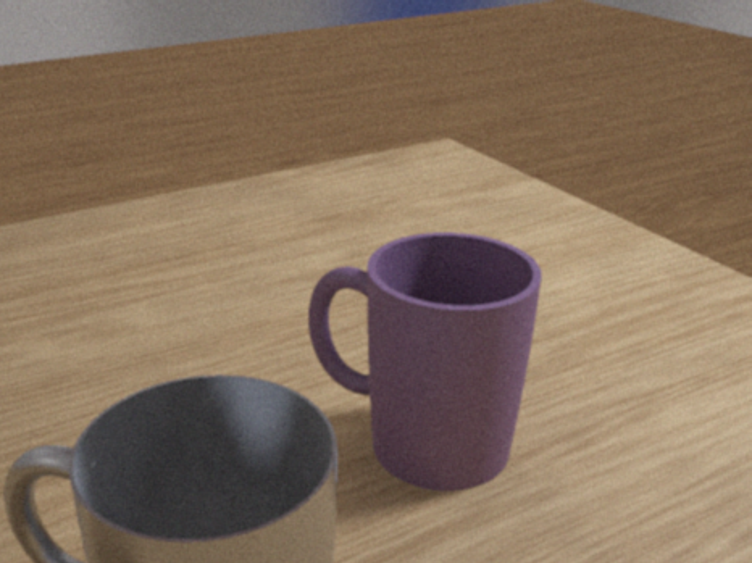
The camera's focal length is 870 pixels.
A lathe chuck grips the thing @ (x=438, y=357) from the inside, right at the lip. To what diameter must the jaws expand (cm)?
Around 6.4 centimetres

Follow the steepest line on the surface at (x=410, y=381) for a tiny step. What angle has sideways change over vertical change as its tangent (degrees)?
Around 2°

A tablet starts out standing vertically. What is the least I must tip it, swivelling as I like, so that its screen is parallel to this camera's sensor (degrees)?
Around 27°

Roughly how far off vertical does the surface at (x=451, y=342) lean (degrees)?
Around 1°

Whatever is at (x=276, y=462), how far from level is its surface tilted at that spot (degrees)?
Around 88°

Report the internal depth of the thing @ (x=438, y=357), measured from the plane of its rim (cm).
Around 8.6 centimetres

